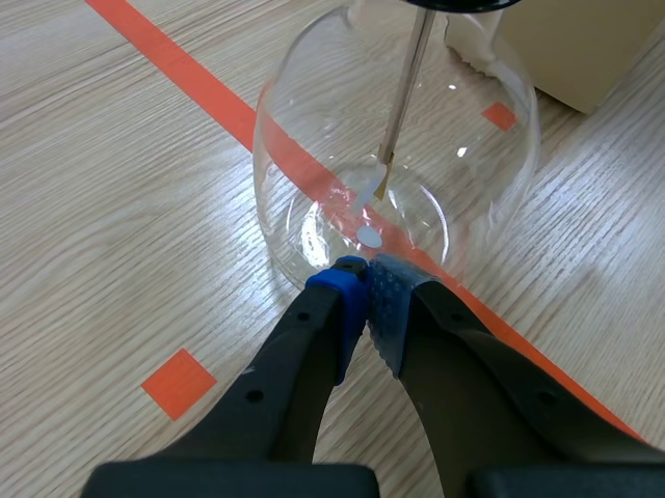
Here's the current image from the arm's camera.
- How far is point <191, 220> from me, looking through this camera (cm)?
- about 18.8 cm
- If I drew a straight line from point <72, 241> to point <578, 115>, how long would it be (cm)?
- about 27.2 cm
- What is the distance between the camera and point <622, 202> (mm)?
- about 205 mm
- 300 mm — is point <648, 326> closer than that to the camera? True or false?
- true
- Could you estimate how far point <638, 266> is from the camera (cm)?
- about 18.8 cm
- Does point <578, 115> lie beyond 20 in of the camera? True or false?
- false
